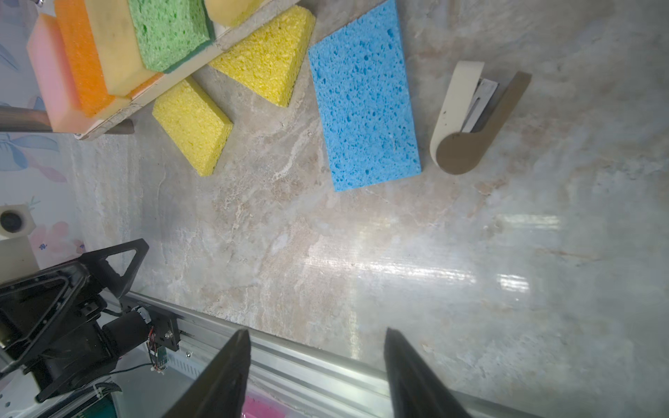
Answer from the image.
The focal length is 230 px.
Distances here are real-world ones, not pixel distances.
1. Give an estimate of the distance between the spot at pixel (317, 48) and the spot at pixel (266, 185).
The vector from the spot at pixel (317, 48) to the spot at pixel (266, 185) has a length of 14.0 cm.
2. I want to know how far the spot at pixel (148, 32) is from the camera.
The estimated depth of the spot at pixel (148, 32) from the camera is 19.3 cm.
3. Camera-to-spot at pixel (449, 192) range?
The distance from the camera to the spot at pixel (449, 192) is 18.7 cm.
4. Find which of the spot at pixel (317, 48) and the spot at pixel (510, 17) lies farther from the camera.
Looking at the spot at pixel (317, 48) and the spot at pixel (510, 17), the one further back is the spot at pixel (317, 48).
